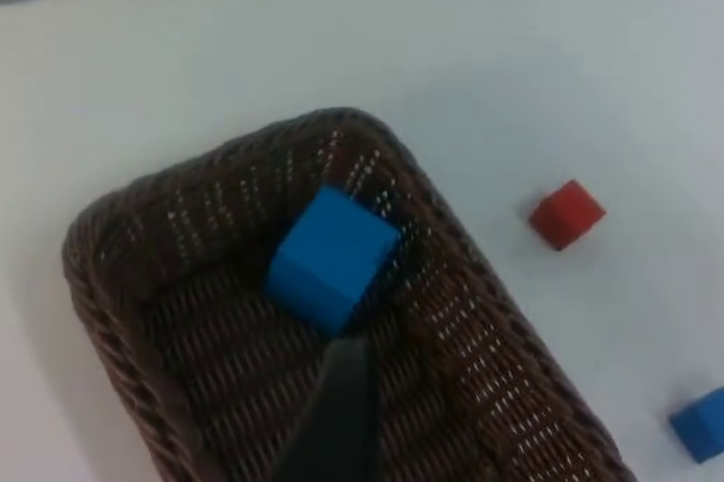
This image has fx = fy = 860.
How wide is the blue cube at x=333, y=258 where the fingers would close on it in centimetres? -> 4.9 centimetres
How far would I have to move to get from the basket at x=131, y=229 to the blue cube at x=333, y=258 in a straight line in centimetres? -> 10.0 centimetres
The blue cube at x=333, y=258, length end to end in centimetres? -> 7.1 centimetres
Give me the range from the camera to the blue cube at x=333, y=258. (Unit: centimetres) -> 43.3 centimetres
What's the range from the camera to the basket at x=131, y=229 in centimetres? -> 42.3 centimetres
